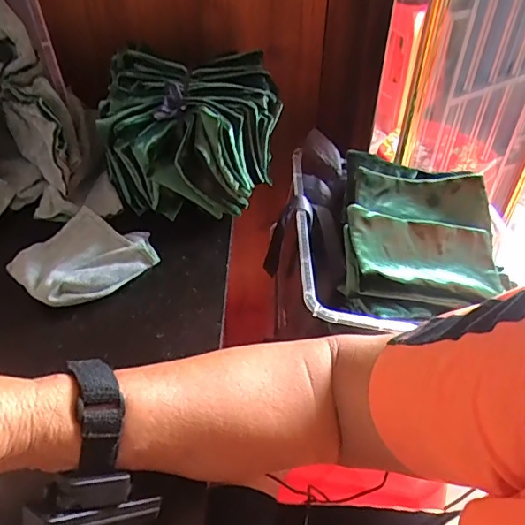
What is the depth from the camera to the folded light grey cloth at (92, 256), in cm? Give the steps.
Edge pixels: (47, 305), (148, 233)
Real size across the view ≈ 11.8 cm
Apparent size = √((148 − 47)² + (305 − 233)²) = 124 px
Focal length ≈ 490 px
Depth = focal length × real size ÷ apparent size = 490 × 11.8 ÷ 124 = 46.6 cm
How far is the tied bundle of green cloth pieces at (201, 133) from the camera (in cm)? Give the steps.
Edge pixels: (97, 109), (283, 108)
Real size across the view ≈ 20.3 cm
Apparent size = √((283 − 97)² + (109 − 108)²) = 186 px
Depth = focal length × real size ÷ apparent size = 490 × 20.3 ÷ 186 = 53.5 cm
